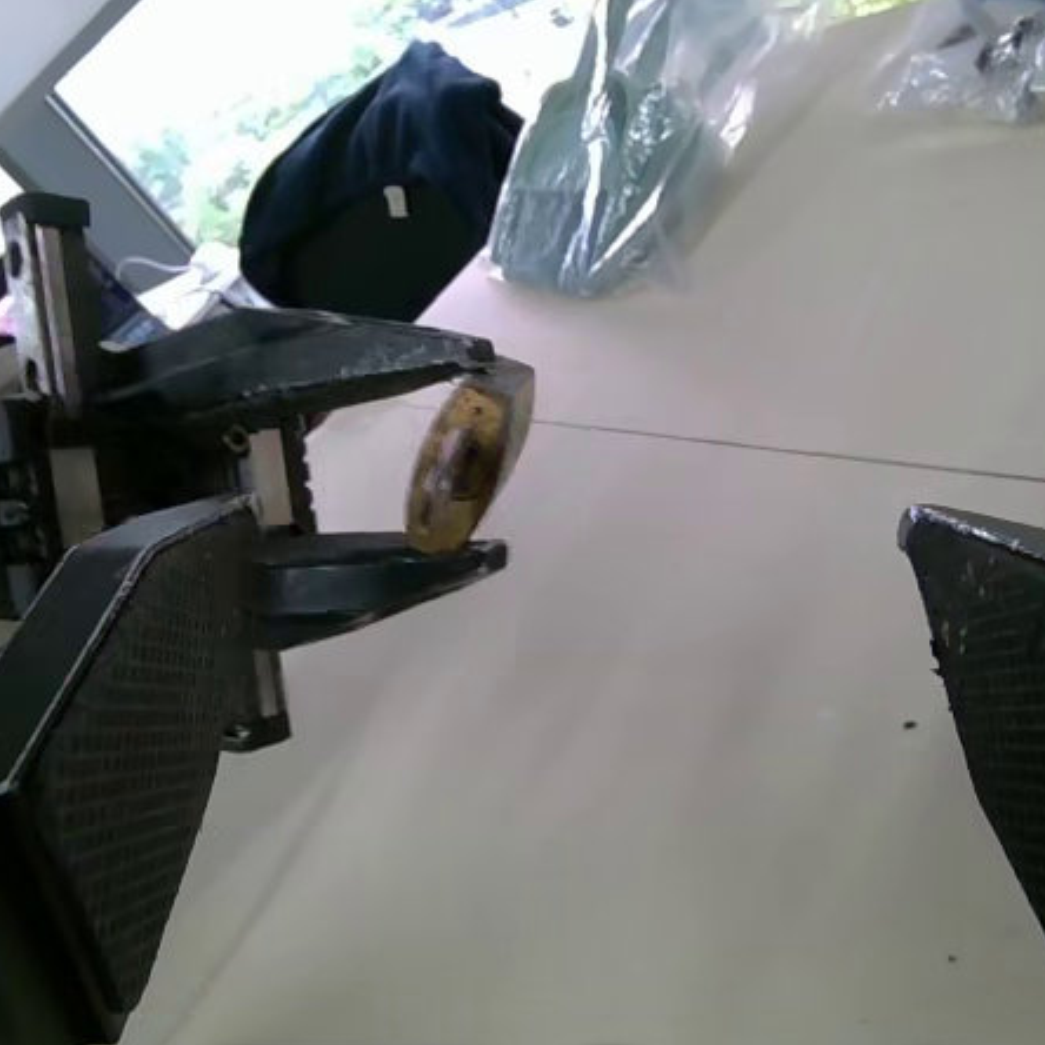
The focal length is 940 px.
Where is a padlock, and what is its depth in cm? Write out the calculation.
Location: (464, 460)
Endpoints: (417, 546), (517, 363)
Size in pixels = sqrt((517 - 417)^2 + (546 - 363)^2) = 209 px
True size ≈ 3.0 cm
Depth = focal length * true size / size in pixels = 940 * 3.0 / 209 = 13.5 cm
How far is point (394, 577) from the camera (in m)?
0.14
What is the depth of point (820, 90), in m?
0.50
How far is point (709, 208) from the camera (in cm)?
51.2
